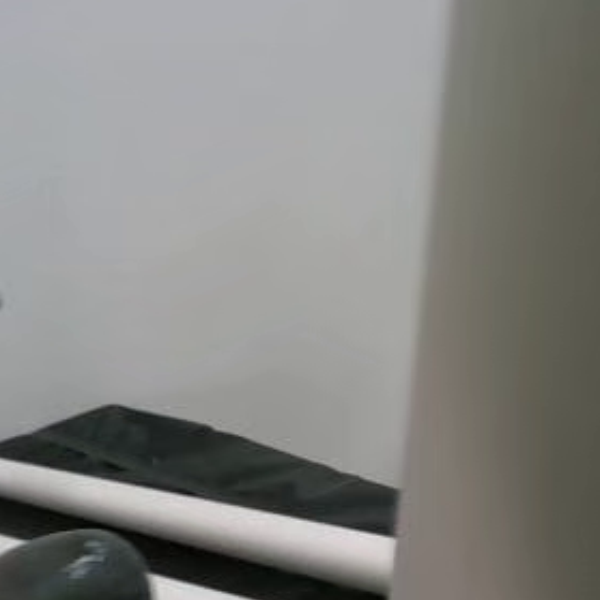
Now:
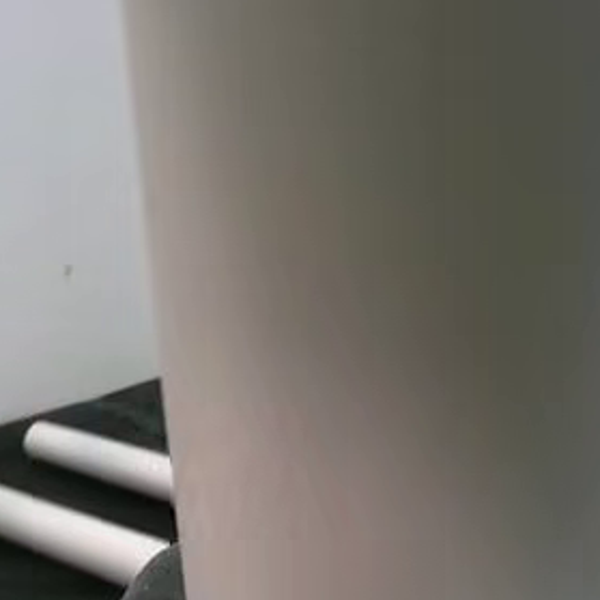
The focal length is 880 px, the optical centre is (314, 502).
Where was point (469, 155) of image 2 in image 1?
out of view
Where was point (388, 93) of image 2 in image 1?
out of view
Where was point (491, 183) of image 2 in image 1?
out of view
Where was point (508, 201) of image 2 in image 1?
out of view
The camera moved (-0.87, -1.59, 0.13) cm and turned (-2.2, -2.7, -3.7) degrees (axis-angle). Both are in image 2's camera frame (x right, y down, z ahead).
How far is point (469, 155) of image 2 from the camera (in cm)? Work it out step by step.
Match in image 1: out of view, so can't triangulate
Depth ≈ 4.3 cm
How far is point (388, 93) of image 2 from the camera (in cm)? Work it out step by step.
Match in image 1: out of view, so can't triangulate
Depth ≈ 4.2 cm
